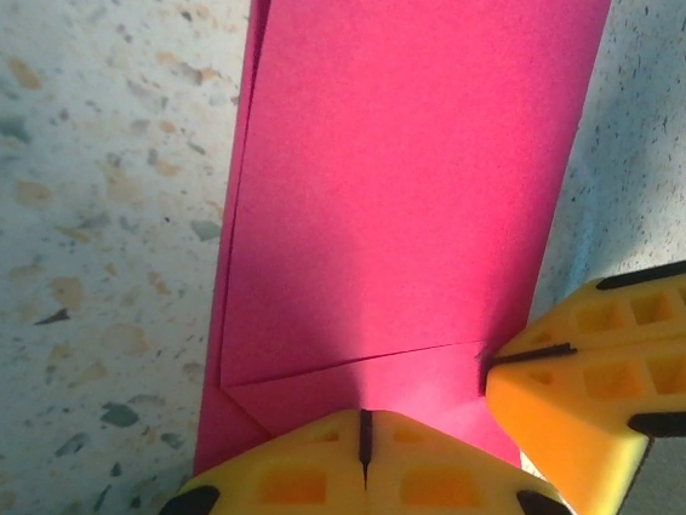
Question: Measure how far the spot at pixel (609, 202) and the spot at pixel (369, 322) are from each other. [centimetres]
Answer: It's about 11 cm.

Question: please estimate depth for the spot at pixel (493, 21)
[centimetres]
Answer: That's 9 cm.

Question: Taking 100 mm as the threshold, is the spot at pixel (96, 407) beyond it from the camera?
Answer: Nope.

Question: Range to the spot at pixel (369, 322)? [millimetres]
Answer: Close to 88 mm.

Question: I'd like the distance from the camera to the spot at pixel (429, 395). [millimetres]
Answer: Around 108 mm.

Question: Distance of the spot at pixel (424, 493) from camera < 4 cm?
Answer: Nope.

